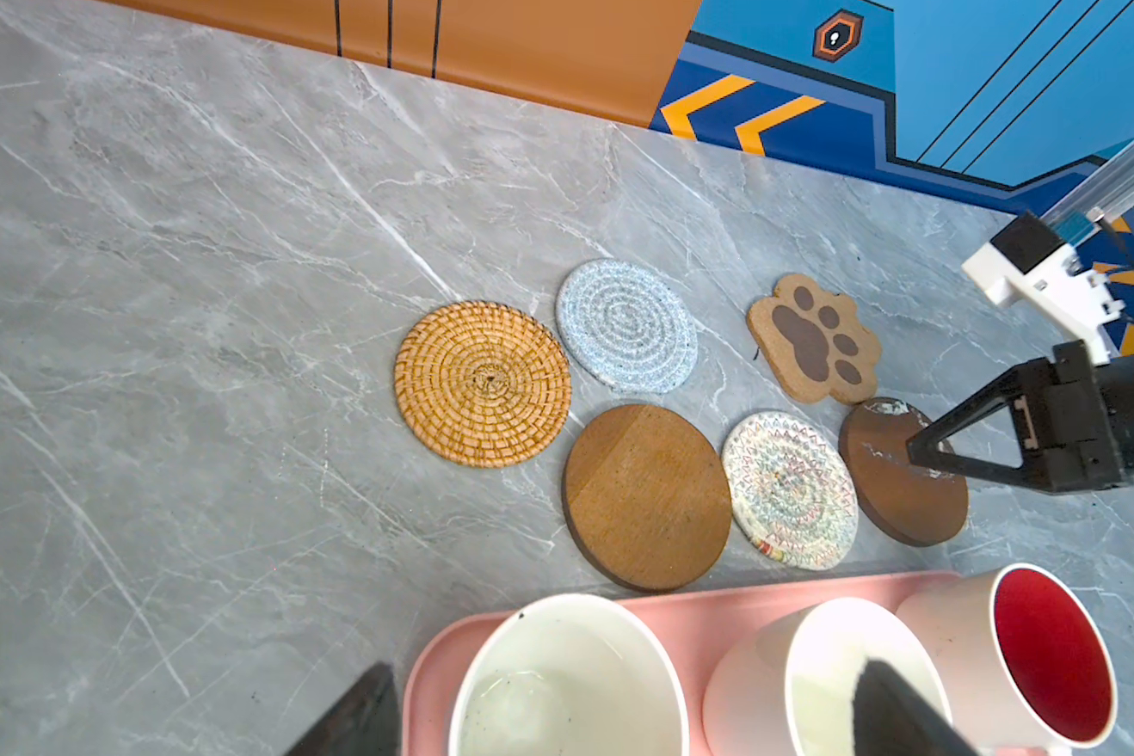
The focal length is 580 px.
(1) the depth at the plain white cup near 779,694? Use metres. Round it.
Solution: The plain white cup near 779,694 sits about 0.23 metres away.
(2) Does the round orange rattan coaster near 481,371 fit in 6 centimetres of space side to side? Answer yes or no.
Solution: no
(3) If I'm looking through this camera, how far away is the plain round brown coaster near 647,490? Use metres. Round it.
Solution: It's 0.35 metres away.
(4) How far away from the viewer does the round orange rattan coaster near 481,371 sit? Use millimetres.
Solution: That's 358 millimetres.
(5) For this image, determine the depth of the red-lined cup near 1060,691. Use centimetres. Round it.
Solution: Roughly 33 centimetres.
